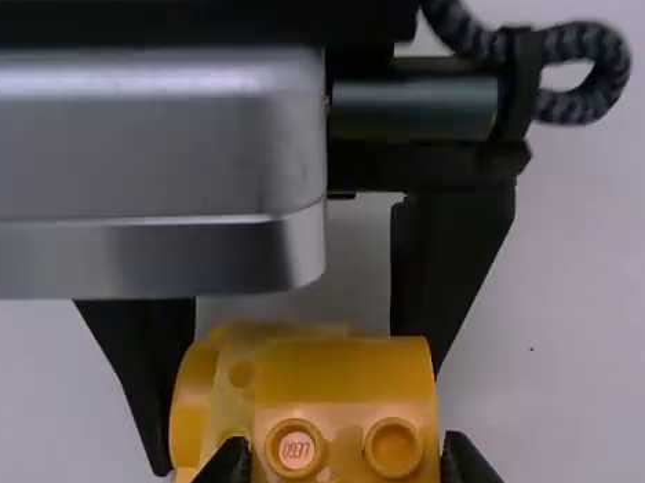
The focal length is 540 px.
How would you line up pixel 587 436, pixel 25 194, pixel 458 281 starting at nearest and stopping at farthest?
pixel 25 194, pixel 458 281, pixel 587 436

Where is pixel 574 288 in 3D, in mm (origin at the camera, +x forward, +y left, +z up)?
(188, -90, -17)

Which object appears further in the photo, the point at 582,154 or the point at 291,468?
the point at 582,154

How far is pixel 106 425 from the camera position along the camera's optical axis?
16.4 centimetres

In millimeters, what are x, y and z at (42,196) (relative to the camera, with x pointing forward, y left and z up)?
(65, 33, 5)

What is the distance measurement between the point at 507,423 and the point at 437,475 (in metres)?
0.089

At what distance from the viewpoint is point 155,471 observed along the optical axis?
0.498ft

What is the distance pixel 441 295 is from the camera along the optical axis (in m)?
0.119

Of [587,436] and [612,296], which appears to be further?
[612,296]

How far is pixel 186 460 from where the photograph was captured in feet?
0.399

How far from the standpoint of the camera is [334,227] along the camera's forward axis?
205mm

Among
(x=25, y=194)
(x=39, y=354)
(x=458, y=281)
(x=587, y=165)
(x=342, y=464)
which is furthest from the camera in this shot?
(x=587, y=165)

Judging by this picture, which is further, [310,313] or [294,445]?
[310,313]

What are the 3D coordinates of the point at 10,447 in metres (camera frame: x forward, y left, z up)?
(0.161, 0.093, -0.062)

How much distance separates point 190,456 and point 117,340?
3.2 cm

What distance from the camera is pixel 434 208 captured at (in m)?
0.108

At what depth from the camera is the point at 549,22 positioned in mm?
277

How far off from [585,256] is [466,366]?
0.215ft

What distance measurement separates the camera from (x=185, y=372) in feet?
0.432

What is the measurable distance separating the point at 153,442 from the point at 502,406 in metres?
0.104

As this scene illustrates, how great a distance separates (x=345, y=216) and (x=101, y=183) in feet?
0.486

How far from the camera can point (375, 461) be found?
84 millimetres

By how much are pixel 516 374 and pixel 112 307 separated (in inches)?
4.84
